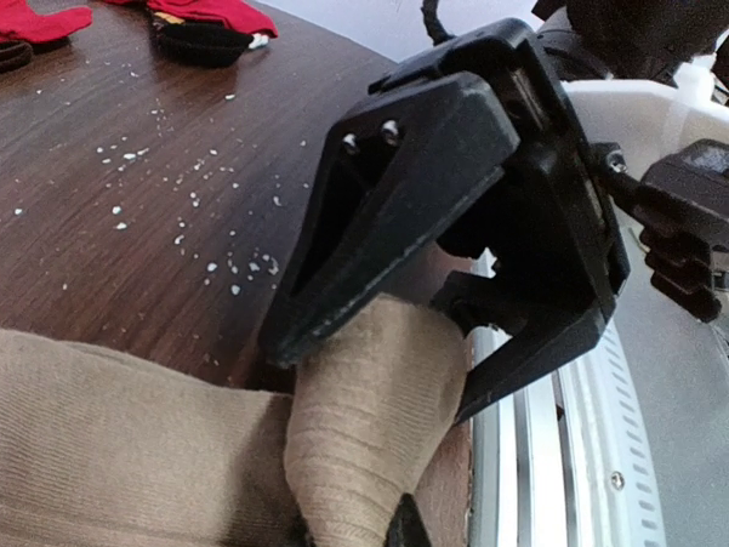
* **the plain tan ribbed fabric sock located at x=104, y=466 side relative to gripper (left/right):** Left
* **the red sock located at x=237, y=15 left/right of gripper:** Left
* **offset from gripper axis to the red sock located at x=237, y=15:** Left 0.11 m and up 0.20 m
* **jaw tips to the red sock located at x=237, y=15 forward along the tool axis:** 0.32 m
